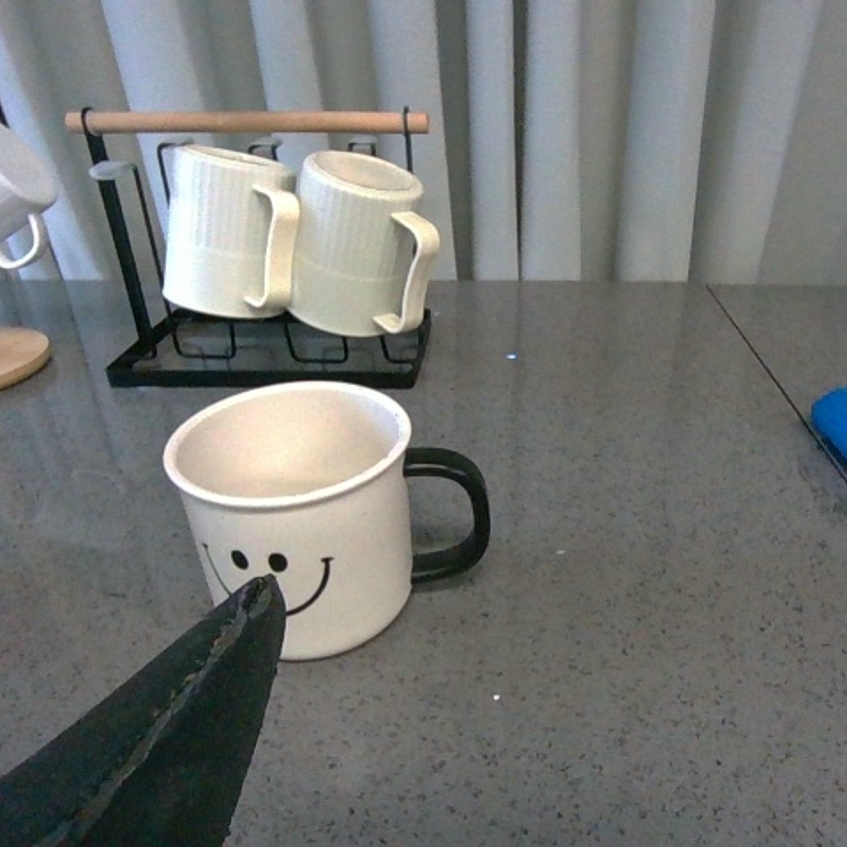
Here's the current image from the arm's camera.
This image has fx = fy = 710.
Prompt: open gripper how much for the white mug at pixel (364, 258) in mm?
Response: 88

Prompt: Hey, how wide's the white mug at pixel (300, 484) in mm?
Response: 110

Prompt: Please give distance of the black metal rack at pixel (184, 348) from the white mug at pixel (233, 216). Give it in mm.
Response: 169

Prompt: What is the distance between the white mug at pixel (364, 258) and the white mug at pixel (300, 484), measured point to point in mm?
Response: 168

